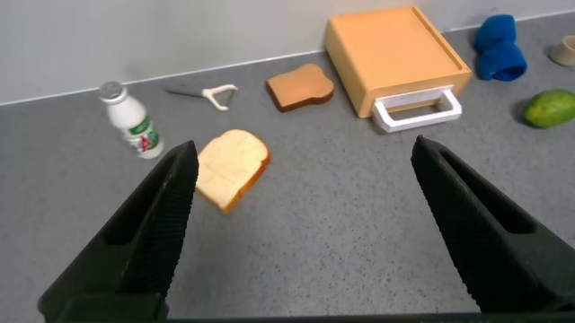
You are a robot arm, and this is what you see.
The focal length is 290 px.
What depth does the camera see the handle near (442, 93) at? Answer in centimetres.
Approx. 52.0 centimetres.
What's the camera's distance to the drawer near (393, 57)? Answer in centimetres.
Approx. 52.4 centimetres.
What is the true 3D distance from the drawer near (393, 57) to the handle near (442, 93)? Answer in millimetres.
Approx. 109 millimetres.
